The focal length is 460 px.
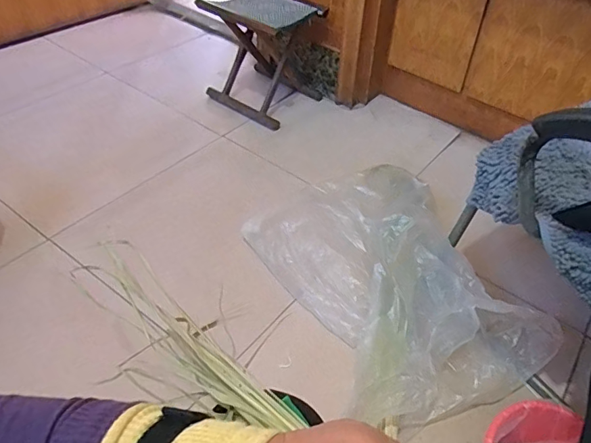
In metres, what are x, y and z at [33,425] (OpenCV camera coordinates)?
(-0.147, 0.116, 0.277)

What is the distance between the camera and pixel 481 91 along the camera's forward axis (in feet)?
4.842

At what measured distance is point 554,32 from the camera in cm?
123.1

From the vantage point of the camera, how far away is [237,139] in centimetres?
159.4

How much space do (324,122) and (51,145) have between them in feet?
2.961

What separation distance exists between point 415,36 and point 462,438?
4.062 ft

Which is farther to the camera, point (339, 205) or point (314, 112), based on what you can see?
point (314, 112)

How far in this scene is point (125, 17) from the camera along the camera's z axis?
2249mm

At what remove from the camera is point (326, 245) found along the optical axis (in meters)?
1.117

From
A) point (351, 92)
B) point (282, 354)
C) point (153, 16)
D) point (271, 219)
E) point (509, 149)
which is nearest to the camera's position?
point (509, 149)

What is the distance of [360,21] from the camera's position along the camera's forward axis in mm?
1514

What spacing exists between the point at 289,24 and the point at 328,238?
2.515 feet

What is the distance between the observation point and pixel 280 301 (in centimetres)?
110.5

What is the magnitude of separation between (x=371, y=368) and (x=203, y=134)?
104.5 cm

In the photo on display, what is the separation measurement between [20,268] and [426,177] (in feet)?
3.726

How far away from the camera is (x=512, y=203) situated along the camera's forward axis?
0.759 m

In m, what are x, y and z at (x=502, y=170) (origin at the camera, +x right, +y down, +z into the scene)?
(0.371, -0.091, 0.795)

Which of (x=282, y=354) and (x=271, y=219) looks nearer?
(x=282, y=354)

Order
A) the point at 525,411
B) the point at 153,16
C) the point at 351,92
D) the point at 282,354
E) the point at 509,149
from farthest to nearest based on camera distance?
the point at 153,16, the point at 351,92, the point at 282,354, the point at 509,149, the point at 525,411

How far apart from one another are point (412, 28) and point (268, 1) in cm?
47.9

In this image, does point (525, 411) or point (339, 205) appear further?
point (339, 205)

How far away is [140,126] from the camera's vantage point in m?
1.638

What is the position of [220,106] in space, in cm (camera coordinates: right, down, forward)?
(-25.8, -40.9, 168.4)
